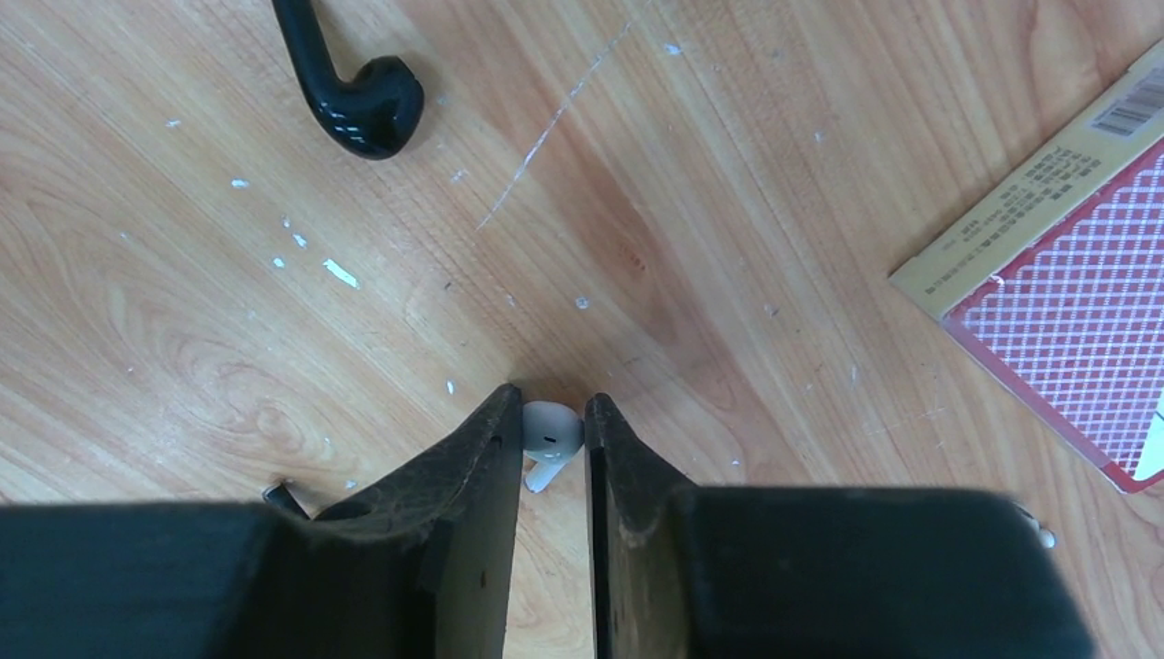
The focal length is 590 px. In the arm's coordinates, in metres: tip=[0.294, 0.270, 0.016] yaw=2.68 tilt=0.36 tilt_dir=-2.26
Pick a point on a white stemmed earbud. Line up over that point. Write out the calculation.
White stemmed earbud: at (551, 442)
Where the gripper would land: (552, 396)
Error right in the image ≈ 0.000 m
Error up in the image ≈ -0.010 m
Image right, in the arm's axes = (cos(yaw), sin(yaw)) = (cos(2.68), sin(2.68)) = (-0.895, 0.445)
Image up, in the arm's axes = (-sin(yaw), cos(yaw)) = (-0.445, -0.895)
Move = error right × image right + error up × image up = 0.000 × (-0.895, 0.445) + (-0.010) × (-0.445, -0.895) = (0.004, 0.009) m
Goal = tip + move = (0.294, 0.270) + (0.004, 0.009) = (0.298, 0.279) m
Distance to move = √(0.004² + 0.009²) = 0.010 m
Lined up before the move (within 0.02 m)? 0.010 < 0.02, so yes
